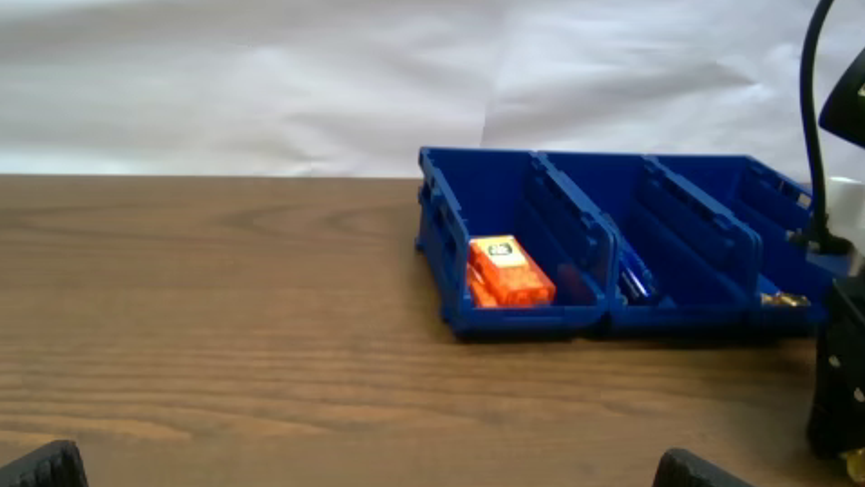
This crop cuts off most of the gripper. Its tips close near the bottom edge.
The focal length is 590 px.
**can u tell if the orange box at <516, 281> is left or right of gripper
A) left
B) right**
B)

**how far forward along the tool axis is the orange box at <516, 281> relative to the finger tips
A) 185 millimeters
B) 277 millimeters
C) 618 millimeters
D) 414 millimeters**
B)

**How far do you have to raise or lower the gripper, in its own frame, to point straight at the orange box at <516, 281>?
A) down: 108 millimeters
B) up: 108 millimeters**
A)

